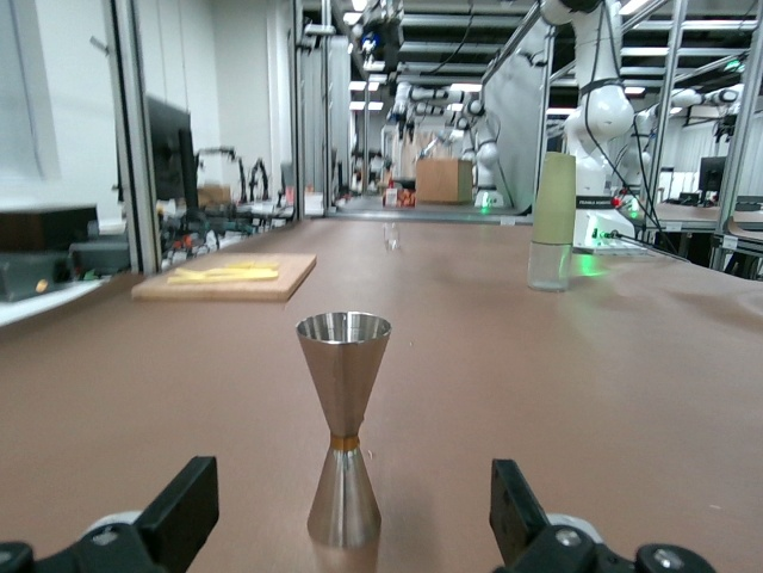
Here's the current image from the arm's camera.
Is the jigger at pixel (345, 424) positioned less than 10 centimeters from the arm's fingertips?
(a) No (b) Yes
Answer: (b) Yes
